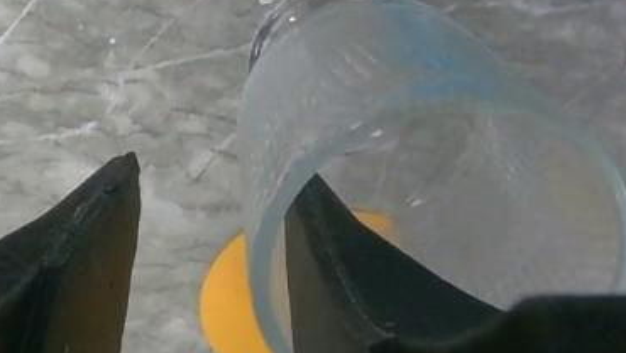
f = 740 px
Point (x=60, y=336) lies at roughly 86 millimeters from the camera.
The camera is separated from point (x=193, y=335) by 269 millimeters.
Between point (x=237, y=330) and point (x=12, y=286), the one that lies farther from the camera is point (x=237, y=330).
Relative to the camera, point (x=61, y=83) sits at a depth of 219 millimeters.
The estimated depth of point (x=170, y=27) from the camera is 218 millimeters.
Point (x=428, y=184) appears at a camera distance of 251 millimeters.
